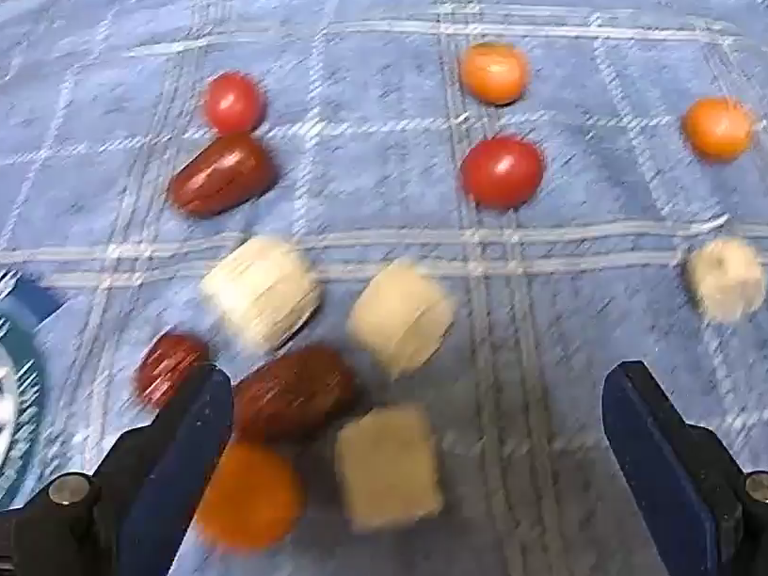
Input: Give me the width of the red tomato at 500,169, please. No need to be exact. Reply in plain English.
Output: Around 0.03 metres across.
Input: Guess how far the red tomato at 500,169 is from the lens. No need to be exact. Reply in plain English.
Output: It's 0.22 metres away.
